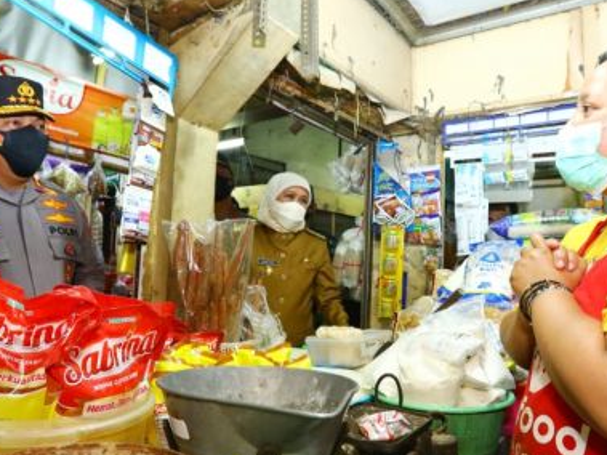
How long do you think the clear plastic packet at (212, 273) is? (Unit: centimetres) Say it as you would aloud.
thirty centimetres
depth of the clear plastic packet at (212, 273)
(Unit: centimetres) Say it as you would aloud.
one hundred thirty-nine centimetres
